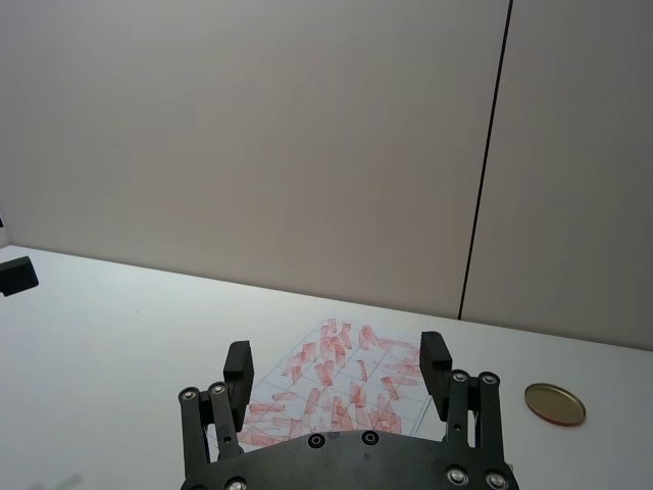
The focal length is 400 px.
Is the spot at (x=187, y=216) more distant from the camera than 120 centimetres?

no

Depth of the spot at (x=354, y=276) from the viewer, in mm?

Its depth is about 684 millimetres.

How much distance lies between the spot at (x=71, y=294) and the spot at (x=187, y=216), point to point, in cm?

Best guess: 23.1 centimetres.

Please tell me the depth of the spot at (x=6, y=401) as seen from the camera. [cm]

I'd estimate 46.3 centimetres.

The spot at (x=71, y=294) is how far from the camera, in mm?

The camera is 675 millimetres from the spot at (x=71, y=294).

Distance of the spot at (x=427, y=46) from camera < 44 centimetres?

no

